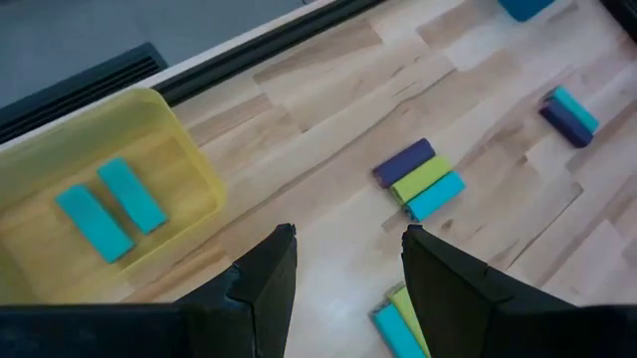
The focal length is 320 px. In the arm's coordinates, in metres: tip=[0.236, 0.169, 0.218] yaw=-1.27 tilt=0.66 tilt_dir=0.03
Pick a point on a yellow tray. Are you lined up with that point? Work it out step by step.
Yellow tray: at (54, 268)
Spot straight below the gripper: (286, 264)
Offset right in the image ≈ -0.206 m
Offset up in the image ≈ -0.005 m
Image right, in the arm's axes = (cos(yaw), sin(yaw)) = (cos(-1.27), sin(-1.27)) = (0.296, -0.955)
Image up, in the arm's axes = (-sin(yaw), cos(yaw)) = (0.955, 0.296)
Move = offset right · image right + offset up · image up = -0.206 · (0.296, -0.955) + (-0.005) · (0.955, 0.296) = (-0.066, 0.195) m
Target = tip + move = (0.236, 0.169) + (-0.066, 0.195) = (0.170, 0.364) m
Distance to move = √((-0.066)² + 0.195²) = 0.206 m
Lined up (within 0.02 m)? 0.206 ≥ 0.02, so no
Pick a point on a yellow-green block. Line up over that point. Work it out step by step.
Yellow-green block: at (432, 170)
Spot straight below the gripper: (286, 264)
Offset right in the image ≈ 0.162 m
Offset up in the image ≈ 0.104 m
Image right, in the arm's axes = (cos(yaw), sin(yaw)) = (cos(-1.27), sin(-1.27)) = (0.296, -0.955)
Image up, in the arm's axes = (-sin(yaw), cos(yaw)) = (0.955, 0.296)
Move = offset right · image right + offset up · image up = 0.162 · (0.296, -0.955) + 0.104 · (0.955, 0.296) = (0.147, -0.124) m
Target = tip + move = (0.236, 0.169) + (0.147, -0.124) = (0.383, 0.045) m
Distance to move = √(0.147² + (-0.124)²) = 0.192 m
Lined up already (within 0.02 m)? 0.192 ≥ 0.02, so no
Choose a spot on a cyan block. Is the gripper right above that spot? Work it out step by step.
Cyan block: at (126, 188)
Spot straight below the gripper: (286, 264)
Offset right in the image ≈ -0.151 m
Offset up in the image ≈ 0.067 m
Image right, in the arm's axes = (cos(yaw), sin(yaw)) = (cos(-1.27), sin(-1.27)) = (0.296, -0.955)
Image up, in the arm's axes = (-sin(yaw), cos(yaw)) = (0.955, 0.296)
Move = offset right · image right + offset up · image up = -0.151 · (0.296, -0.955) + 0.067 · (0.955, 0.296) = (0.019, 0.164) m
Target = tip + move = (0.236, 0.169) + (0.019, 0.164) = (0.255, 0.333) m
Distance to move = √(0.019² + 0.164²) = 0.165 m
Lined up (within 0.02 m)? 0.165 ≥ 0.02, so no
